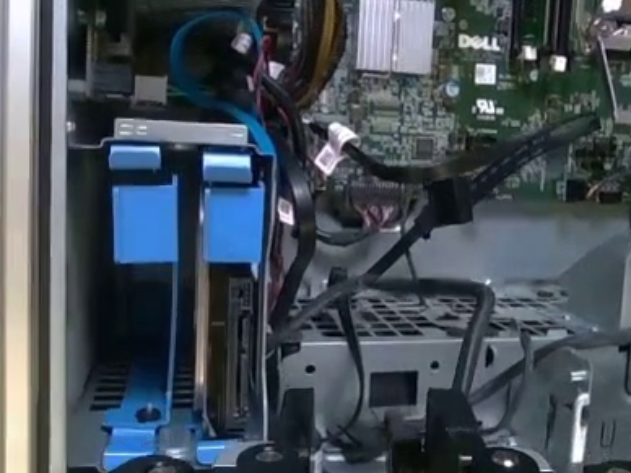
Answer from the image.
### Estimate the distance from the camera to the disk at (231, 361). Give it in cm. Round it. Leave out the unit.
24

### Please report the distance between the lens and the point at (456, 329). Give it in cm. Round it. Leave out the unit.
33

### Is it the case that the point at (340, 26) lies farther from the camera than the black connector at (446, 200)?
Yes.

